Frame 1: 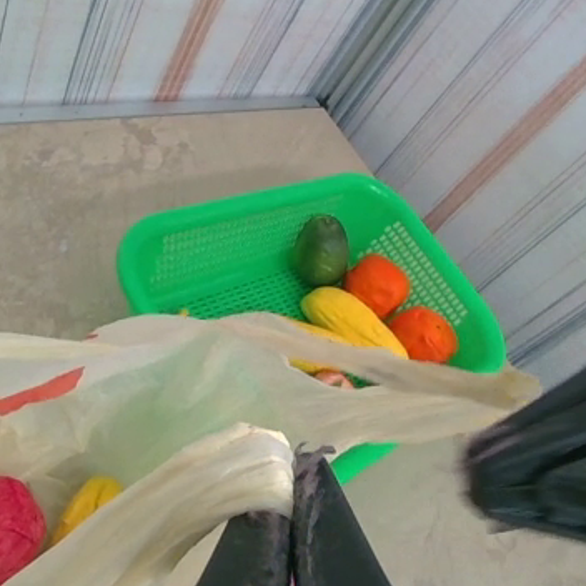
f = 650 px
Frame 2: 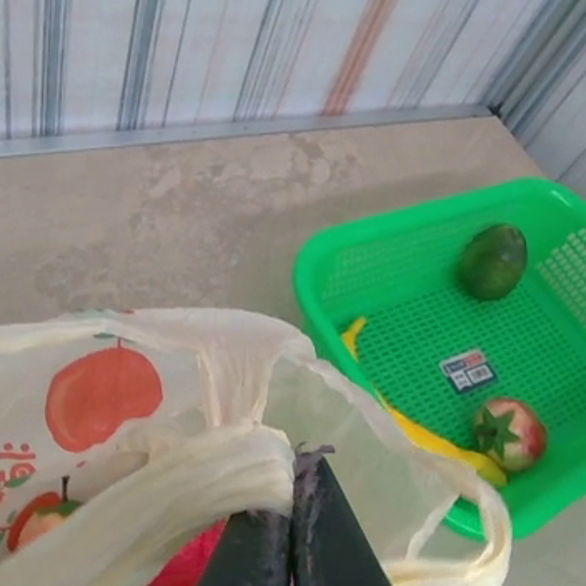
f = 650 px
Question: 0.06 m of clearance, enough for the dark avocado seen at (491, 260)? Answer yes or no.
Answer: no

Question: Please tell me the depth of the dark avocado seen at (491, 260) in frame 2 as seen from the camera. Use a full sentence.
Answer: The dark avocado seen at (491, 260) in frame 2 has a depth from the camera of 0.630 m.

